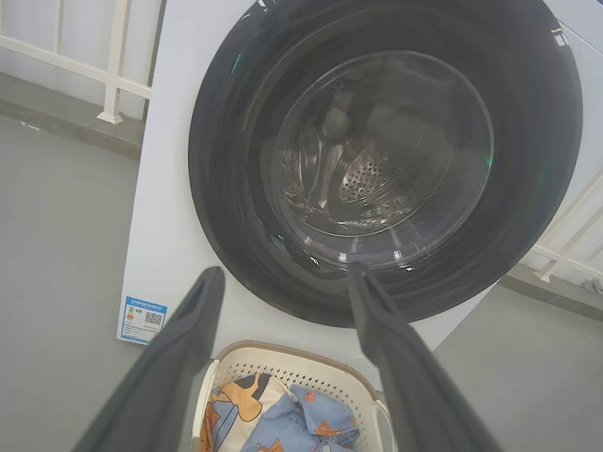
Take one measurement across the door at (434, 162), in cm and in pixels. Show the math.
True size ≈ 45.0 cm
Endpoints: (187, 162), (575, 162)
Size in pixels = 575 − 187 = 388 px
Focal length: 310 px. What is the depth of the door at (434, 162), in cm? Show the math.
Distance = focal length × true size ÷ size in pixels = 310 × 45.0 ÷ 388 = 36.0 cm
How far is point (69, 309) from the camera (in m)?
0.567
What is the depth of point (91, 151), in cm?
103.5
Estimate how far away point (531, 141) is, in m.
0.355
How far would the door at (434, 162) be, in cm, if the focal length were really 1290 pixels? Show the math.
Distance = focal length × true size ÷ size in pixels = 1290 × 45.0 ÷ 388 = 149.6 cm
